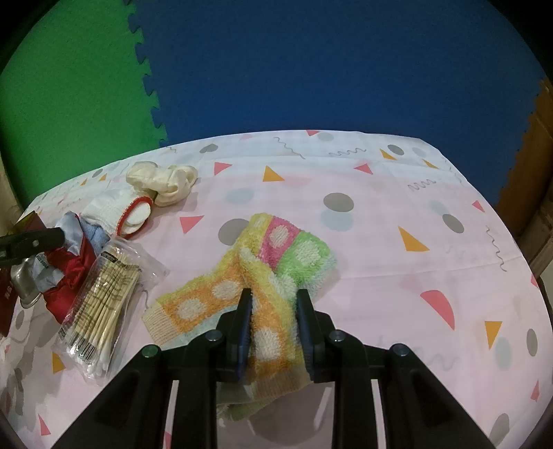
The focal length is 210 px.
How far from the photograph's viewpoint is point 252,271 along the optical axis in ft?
0.382

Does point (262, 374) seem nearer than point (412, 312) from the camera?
Yes

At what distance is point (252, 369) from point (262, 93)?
37.6 cm

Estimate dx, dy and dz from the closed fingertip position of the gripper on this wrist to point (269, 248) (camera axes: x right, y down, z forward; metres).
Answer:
(-0.003, -0.030, 0.000)

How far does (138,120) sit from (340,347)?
478 mm

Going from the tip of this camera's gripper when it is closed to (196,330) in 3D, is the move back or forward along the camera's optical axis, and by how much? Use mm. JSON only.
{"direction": "back", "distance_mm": 24}

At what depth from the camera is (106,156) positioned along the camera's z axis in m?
0.352

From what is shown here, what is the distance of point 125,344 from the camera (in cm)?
11.3

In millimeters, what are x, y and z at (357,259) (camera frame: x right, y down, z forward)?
(65, 17, 154)

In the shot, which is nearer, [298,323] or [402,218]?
[298,323]

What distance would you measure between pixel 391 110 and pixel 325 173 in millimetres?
239

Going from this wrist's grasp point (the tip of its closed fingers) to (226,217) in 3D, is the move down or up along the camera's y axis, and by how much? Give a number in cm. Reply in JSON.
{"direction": "up", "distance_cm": 5.6}

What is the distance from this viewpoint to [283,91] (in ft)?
0.976

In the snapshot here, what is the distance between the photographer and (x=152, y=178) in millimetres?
177

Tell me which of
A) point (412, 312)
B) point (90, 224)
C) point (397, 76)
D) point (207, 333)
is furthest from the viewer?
point (397, 76)

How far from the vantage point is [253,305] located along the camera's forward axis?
3.96 inches

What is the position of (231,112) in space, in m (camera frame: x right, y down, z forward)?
(-0.072, -0.224, 0.324)

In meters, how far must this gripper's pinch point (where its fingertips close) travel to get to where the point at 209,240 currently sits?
0.082

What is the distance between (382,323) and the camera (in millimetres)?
117

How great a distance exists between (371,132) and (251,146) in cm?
23.4

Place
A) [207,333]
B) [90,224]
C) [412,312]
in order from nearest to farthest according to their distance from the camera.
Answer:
[207,333], [412,312], [90,224]

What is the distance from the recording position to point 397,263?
147 millimetres

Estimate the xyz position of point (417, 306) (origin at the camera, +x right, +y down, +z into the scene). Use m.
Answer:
(0.104, 0.049, 0.120)

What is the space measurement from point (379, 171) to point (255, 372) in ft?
0.877

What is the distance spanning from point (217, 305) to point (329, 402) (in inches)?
3.43

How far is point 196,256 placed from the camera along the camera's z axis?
167 millimetres

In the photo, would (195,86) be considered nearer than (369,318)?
No
